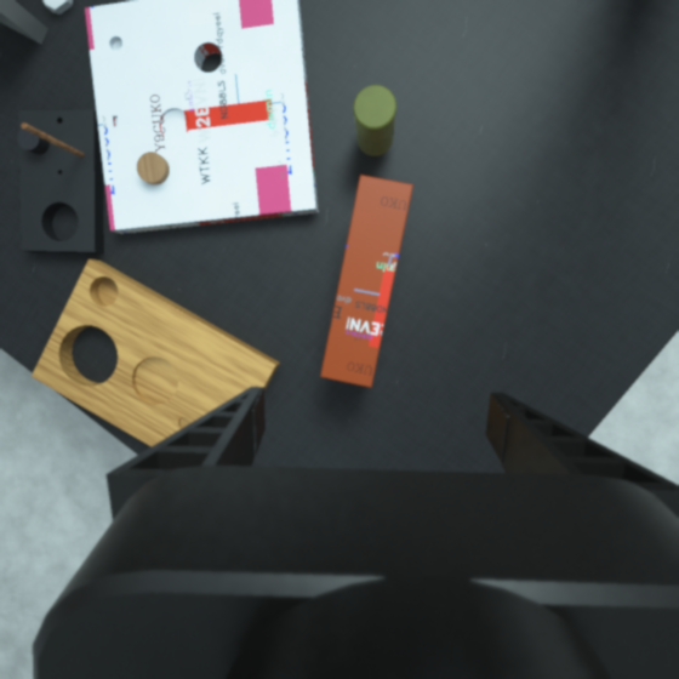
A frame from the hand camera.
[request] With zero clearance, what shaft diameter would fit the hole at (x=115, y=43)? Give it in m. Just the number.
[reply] 0.012
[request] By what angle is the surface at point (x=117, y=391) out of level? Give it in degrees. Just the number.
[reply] 0
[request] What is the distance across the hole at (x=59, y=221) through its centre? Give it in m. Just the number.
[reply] 0.034
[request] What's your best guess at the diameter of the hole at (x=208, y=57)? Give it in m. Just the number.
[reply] 0.025
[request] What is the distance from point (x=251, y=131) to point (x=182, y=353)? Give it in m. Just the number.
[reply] 0.196
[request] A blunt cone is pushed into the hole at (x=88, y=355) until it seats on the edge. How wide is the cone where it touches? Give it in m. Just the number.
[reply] 0.055
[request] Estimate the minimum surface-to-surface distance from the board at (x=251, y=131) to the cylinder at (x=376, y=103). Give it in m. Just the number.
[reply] 0.039
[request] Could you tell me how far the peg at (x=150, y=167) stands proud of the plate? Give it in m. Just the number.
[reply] 0.008
